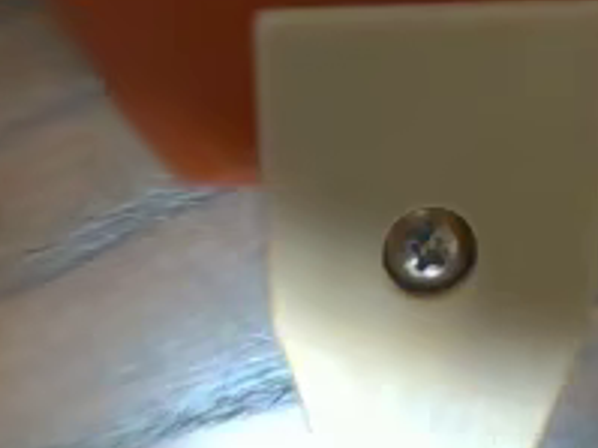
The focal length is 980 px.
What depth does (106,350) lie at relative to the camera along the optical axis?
0.122 meters

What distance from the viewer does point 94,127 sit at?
11.5cm

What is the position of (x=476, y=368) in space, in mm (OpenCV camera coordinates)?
(18, 15, 98)

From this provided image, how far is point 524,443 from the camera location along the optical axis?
0.330 ft

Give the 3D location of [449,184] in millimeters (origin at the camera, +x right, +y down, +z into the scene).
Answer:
(14, -3, 92)

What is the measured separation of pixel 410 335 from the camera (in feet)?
0.320

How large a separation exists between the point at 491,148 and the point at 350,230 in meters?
0.015

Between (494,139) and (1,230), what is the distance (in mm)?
61

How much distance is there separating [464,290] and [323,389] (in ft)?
0.059

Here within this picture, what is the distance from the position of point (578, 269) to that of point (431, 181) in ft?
0.055

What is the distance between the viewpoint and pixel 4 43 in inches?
4.44

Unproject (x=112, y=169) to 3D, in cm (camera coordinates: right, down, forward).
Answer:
(-2.2, -0.6, 11.6)

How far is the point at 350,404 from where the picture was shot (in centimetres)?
10.1

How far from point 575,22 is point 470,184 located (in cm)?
1.7

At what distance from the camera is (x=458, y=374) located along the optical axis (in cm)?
9.8

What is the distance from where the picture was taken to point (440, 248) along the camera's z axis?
3.72 inches

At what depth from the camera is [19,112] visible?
0.115 metres
